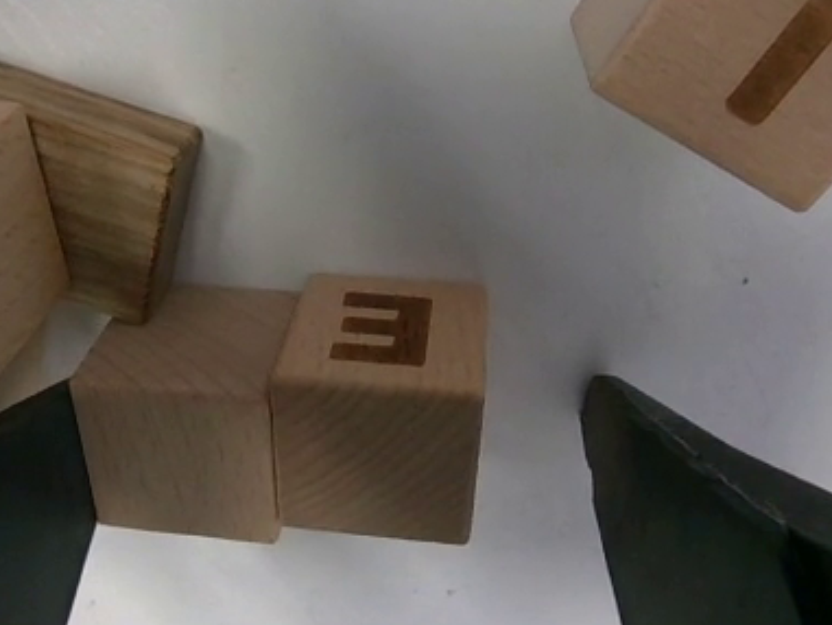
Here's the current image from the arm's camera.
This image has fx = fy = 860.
lateral correction for the tan wood block located at (780, 1): Right
fingertip-to-slotted block located at (383, 366) distance: 2.7 cm
the tan wood block located at (780, 1) distance to camera: 8.6 cm
